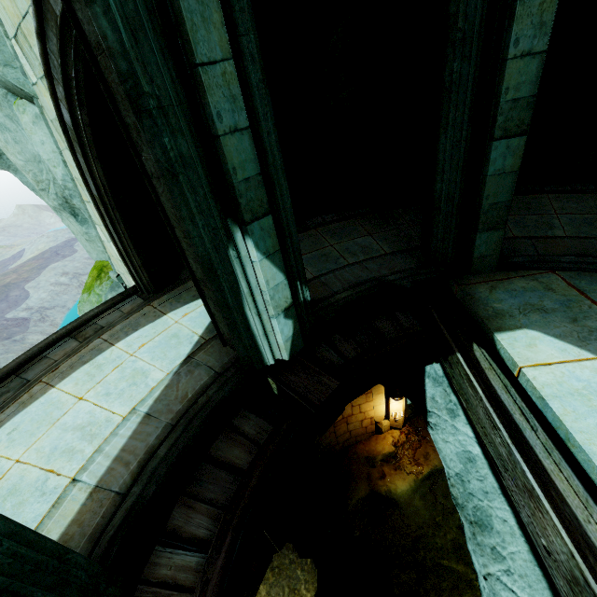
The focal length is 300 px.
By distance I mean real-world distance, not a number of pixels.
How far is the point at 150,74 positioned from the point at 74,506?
3889mm

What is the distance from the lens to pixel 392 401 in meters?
11.0

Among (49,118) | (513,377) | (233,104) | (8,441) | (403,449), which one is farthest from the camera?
(403,449)

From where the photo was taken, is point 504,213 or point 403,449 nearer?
point 504,213

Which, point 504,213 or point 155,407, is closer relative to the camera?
point 155,407

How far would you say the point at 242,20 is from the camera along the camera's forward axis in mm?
2467

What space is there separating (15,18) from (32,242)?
68428 millimetres

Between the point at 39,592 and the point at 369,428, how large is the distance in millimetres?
11662

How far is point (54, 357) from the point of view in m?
4.95

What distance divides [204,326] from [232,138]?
3.12m

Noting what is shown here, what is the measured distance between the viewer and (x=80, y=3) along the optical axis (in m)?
2.16

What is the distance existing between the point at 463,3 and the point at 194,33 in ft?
9.47

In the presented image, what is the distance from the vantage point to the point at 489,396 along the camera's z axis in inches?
128

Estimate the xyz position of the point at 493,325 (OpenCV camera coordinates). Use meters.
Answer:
(2.51, 0.34, 3.84)

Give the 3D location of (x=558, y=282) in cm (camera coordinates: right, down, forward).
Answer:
(370, -23, 425)

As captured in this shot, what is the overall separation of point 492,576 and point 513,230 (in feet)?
16.9

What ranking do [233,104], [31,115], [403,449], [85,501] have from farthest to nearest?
[403,449]
[31,115]
[85,501]
[233,104]

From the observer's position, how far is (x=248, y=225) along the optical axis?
2.90 metres

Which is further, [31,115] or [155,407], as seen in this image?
[31,115]

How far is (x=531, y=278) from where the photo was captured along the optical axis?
442 centimetres

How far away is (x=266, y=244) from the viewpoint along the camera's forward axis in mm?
3133

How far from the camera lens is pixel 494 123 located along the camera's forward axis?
11.5 feet

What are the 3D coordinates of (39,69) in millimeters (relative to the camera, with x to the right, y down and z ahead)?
(-3079, -2724, 3551)
